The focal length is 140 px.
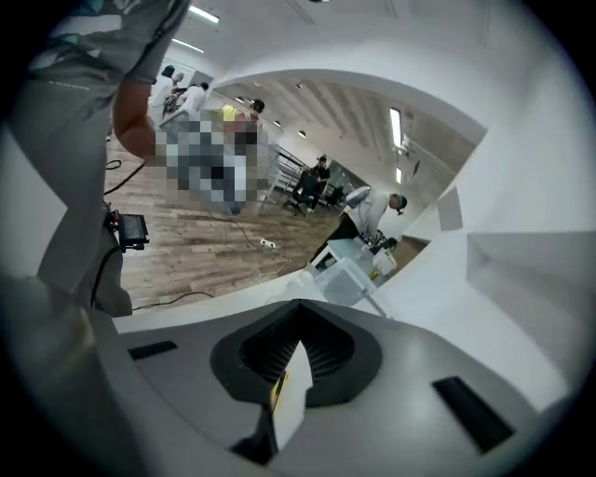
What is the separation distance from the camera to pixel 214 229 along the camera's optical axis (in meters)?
1.528

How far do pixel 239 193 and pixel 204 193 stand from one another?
5.2cm

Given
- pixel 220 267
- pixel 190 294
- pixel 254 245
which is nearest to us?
pixel 190 294

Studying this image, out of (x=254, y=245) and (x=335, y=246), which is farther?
(x=254, y=245)

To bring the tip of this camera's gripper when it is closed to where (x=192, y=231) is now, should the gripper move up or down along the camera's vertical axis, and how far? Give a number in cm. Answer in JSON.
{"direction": "up", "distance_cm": 10.1}

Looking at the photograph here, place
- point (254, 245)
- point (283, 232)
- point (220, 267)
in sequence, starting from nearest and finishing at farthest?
point (220, 267), point (254, 245), point (283, 232)

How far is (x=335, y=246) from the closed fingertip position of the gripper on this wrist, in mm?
1286

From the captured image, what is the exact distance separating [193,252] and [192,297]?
463 millimetres

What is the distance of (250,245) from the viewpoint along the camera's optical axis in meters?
1.695

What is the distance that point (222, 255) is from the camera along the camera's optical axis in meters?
1.344

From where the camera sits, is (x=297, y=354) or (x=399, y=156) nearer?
(x=297, y=354)

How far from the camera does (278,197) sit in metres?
3.528

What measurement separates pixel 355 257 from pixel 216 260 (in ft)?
4.588

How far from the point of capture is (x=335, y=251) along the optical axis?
127.0 centimetres

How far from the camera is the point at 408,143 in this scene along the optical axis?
1.761 metres

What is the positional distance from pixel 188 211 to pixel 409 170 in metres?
4.293

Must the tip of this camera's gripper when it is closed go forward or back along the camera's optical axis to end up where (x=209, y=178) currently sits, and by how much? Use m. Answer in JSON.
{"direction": "forward", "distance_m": 0.065}

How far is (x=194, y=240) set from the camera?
1.247 meters

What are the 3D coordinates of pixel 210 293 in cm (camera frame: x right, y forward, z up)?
(-73.2, 100.8, -47.1)

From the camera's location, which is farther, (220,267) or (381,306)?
(220,267)

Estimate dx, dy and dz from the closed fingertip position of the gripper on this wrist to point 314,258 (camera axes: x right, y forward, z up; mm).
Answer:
(212, 1858, -265)

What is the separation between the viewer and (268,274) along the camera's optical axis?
1.536m

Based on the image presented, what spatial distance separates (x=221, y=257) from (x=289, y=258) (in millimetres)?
918

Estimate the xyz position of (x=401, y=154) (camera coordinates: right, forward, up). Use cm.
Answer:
(207.8, 227.2, 166.7)

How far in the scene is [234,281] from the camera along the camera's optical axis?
121.7 cm

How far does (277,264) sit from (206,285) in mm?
886

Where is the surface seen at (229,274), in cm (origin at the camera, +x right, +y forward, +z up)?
(-66.9, 124.3, -36.6)
